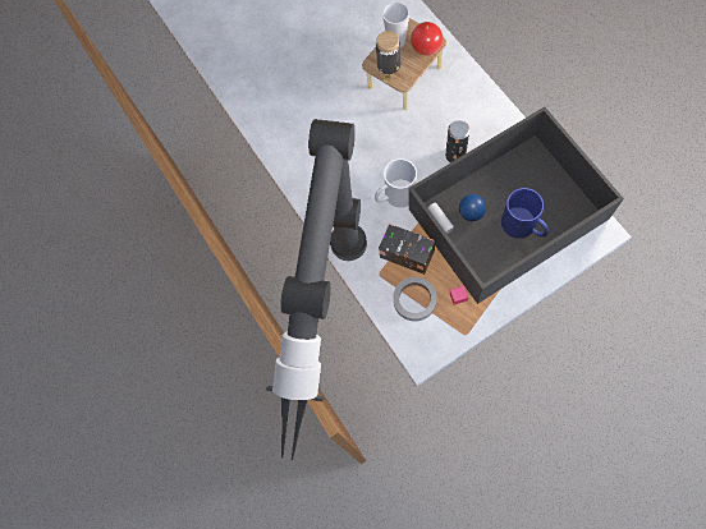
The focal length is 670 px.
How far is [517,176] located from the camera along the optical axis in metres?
1.69

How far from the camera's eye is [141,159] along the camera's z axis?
2.71 metres

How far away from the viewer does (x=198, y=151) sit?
2702 millimetres

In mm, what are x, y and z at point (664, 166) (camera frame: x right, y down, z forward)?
(1195, -376, 2522)

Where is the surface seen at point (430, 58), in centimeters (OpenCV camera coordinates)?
(20.0, -53.1, 171.5)

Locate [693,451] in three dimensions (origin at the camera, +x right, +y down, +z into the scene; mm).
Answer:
(1128, 620, 2170)

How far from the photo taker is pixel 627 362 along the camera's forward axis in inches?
89.99

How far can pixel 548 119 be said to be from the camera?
162.6cm

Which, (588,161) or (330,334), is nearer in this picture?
(588,161)

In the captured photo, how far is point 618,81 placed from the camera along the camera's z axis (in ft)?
8.74

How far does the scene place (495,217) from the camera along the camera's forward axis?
1661 mm

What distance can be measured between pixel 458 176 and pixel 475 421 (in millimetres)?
968

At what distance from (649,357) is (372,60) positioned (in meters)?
1.41

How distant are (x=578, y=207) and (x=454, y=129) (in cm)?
37.1

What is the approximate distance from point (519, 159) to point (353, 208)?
0.52 metres

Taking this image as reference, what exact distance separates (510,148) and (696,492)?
4.343ft

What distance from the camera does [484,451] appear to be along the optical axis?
2225mm

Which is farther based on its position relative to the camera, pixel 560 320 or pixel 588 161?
pixel 560 320

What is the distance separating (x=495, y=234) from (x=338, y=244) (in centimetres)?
39.0

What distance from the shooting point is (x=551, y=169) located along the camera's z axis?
169.4cm
